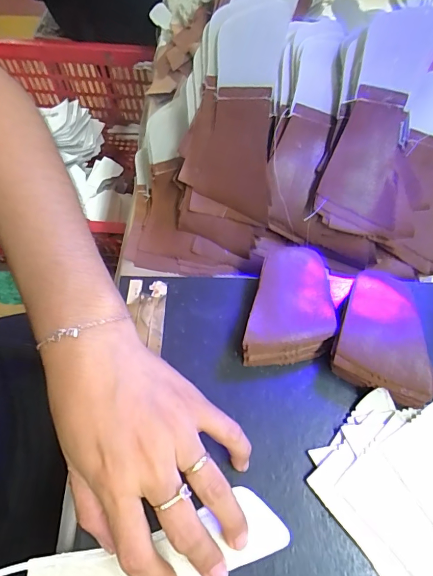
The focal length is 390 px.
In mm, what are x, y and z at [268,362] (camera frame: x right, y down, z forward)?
(37, 53, 279)

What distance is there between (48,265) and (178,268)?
0.131 meters

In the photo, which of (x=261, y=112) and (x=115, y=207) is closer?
(x=261, y=112)

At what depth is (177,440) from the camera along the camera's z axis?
0.216 m

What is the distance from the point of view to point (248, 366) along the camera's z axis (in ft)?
0.926

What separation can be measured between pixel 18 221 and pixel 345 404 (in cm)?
24.2

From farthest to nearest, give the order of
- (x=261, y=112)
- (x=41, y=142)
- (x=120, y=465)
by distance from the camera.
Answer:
(x=261, y=112)
(x=41, y=142)
(x=120, y=465)

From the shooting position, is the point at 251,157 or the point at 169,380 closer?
the point at 169,380

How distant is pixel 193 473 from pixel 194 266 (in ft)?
0.577

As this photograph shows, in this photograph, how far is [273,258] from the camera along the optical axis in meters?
0.294

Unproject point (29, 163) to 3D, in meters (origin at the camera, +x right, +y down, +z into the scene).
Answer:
(-0.120, -0.080, 0.252)

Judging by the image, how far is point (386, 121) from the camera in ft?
0.963

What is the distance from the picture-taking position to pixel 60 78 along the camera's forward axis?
0.816 meters

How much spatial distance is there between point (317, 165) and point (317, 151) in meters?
0.010

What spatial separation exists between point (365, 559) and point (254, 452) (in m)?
0.085

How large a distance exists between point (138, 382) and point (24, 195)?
13.6 cm

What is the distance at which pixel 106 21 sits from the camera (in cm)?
69.0

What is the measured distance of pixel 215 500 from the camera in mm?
212

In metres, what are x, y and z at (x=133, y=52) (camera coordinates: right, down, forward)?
(-0.156, -0.443, 0.738)

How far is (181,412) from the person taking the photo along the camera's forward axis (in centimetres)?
22.5

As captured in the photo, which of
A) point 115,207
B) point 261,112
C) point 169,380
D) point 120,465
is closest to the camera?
point 120,465

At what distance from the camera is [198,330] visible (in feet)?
0.967

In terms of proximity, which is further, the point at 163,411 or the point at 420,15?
the point at 420,15
